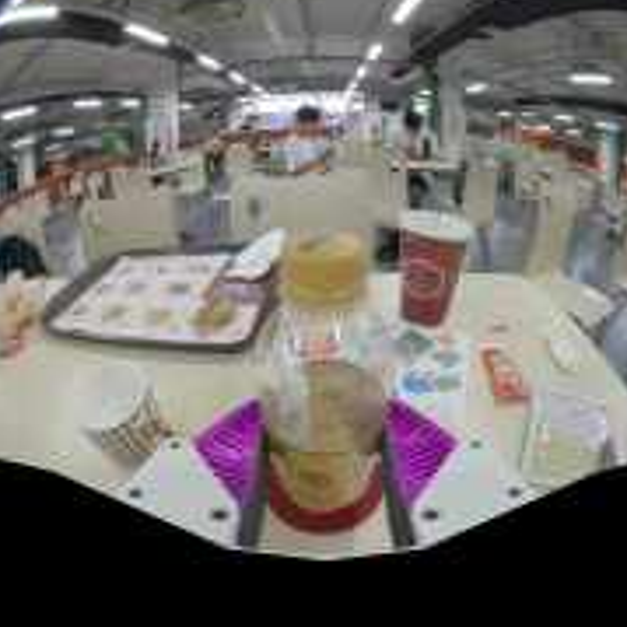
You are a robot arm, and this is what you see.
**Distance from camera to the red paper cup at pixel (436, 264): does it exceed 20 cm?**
yes

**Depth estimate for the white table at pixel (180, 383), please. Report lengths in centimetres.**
Maybe 28.9 cm.

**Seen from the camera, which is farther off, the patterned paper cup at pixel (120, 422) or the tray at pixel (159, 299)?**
The tray is farther.

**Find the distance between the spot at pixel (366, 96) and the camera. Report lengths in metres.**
I'd say 6.315 m.

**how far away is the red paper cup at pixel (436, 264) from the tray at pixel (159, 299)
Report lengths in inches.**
About 14.8 in, straight-line.

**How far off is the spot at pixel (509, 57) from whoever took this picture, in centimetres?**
The spot at pixel (509, 57) sits about 331.7 cm away.

